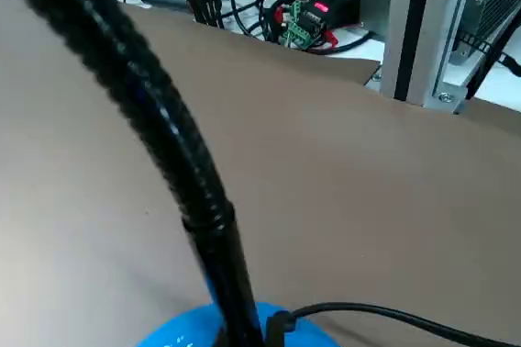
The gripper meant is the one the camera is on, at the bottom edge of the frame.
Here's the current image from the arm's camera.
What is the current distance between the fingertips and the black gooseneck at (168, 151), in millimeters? 114 mm.
